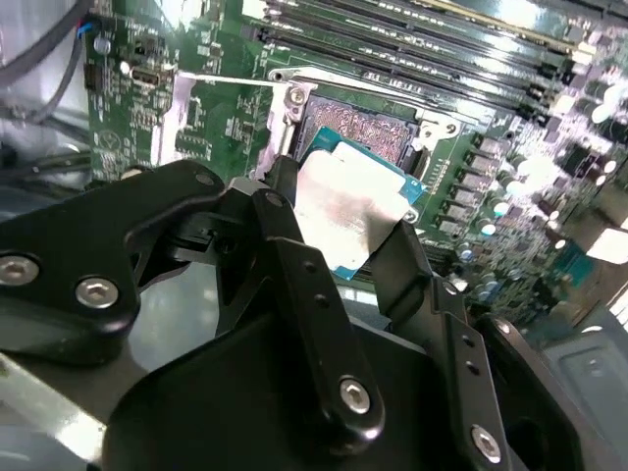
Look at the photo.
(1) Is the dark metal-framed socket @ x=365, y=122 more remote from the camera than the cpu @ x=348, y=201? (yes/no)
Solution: Yes
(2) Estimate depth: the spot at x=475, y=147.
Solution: The spot at x=475, y=147 sits about 21.0 cm away.
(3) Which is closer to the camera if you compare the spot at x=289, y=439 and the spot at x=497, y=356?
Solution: The spot at x=289, y=439 is nearer.
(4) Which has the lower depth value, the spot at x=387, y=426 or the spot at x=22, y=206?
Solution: Should be the spot at x=387, y=426.
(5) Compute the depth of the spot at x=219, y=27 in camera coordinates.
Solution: Roughly 18.5 cm.
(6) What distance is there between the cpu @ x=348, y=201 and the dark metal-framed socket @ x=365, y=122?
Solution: 7.3 cm
